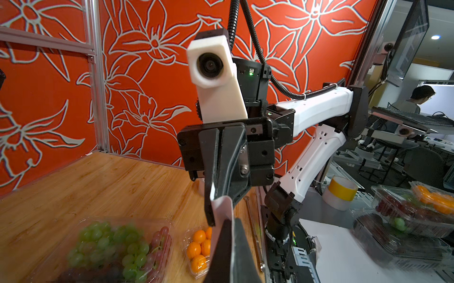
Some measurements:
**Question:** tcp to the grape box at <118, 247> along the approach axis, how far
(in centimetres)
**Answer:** I'd say 11.6 centimetres.

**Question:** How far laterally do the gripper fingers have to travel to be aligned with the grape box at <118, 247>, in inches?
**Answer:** Maybe 8.3 inches left.

